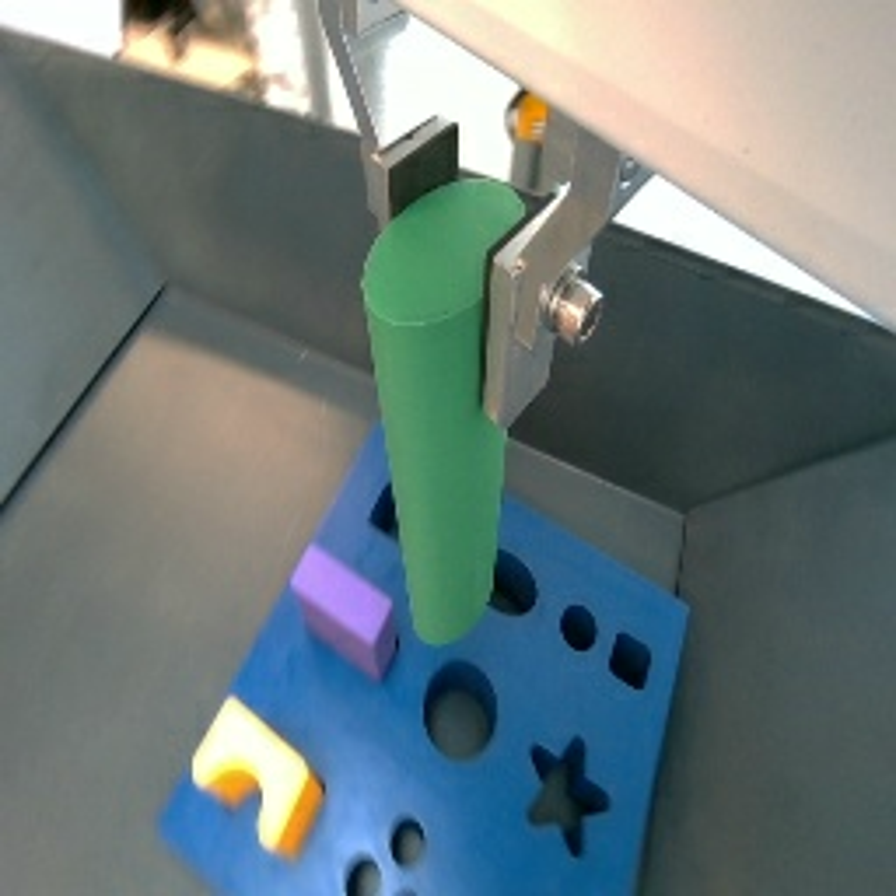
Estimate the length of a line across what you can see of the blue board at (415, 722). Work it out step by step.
Real size ≈ 23.1 cm
Opposite edges: (260, 640), (643, 844)
Apparent size = √((643 − 260)² + (844 − 640)²) = 434 px
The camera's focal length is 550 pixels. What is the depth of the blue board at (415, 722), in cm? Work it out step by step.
Depth = focal length × real size ÷ apparent size = 550 × 23.1 ÷ 434 = 29.3 cm
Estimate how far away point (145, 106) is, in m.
0.42
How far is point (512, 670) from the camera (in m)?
0.32
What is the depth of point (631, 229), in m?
0.35
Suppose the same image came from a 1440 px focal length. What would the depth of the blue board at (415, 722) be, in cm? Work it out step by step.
Depth = focal length × real size ÷ apparent size = 1440 × 23.1 ÷ 434 = 76.6 cm
